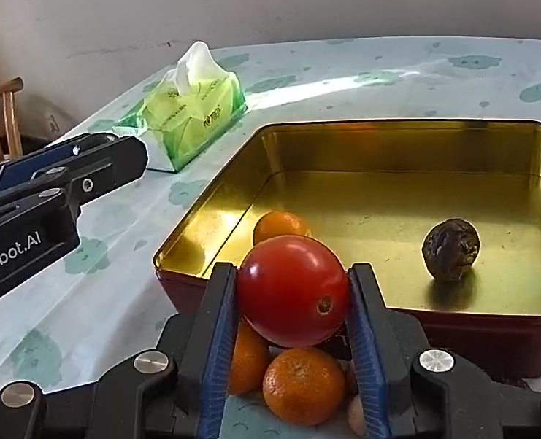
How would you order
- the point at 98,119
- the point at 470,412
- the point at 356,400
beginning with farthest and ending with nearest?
the point at 98,119 > the point at 356,400 > the point at 470,412

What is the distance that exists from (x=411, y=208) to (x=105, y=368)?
0.243 metres

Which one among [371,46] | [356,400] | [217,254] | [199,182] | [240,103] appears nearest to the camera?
[356,400]

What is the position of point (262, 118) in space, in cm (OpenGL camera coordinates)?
(-1.0, 11.5, -50.5)

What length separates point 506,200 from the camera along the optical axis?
0.294 m

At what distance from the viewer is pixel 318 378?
0.668 feet

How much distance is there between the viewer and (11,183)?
0.554 ft

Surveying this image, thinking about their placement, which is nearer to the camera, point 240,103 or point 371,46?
point 240,103

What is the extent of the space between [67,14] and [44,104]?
2.389ft

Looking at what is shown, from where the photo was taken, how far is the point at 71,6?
4.218 ft

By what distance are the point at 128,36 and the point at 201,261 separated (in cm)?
110.9

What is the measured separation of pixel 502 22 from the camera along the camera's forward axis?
59.6 centimetres

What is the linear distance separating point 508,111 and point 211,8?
30.62 inches

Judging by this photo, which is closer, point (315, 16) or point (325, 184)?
point (325, 184)

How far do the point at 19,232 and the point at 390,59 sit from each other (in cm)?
53.8

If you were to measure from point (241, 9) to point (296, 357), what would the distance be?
866 mm

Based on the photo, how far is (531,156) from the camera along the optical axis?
11.50 inches

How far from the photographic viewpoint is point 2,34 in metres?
1.811

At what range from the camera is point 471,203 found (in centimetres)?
30.4

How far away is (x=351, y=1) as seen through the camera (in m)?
0.738

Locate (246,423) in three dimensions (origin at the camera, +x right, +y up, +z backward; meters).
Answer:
(-0.014, -0.110, -0.225)

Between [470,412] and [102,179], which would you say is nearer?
[470,412]

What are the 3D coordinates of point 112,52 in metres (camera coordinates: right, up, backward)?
(-0.514, 0.519, -1.303)
